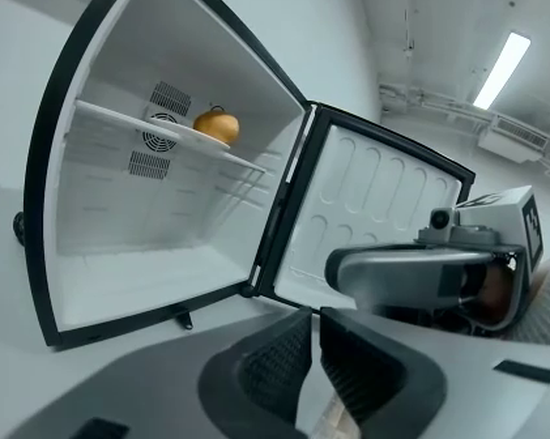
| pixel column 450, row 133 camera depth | 88.4 in |
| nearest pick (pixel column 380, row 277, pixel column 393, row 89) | Pixel column 380, row 277 |
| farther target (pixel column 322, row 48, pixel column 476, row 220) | Pixel column 322, row 48 |
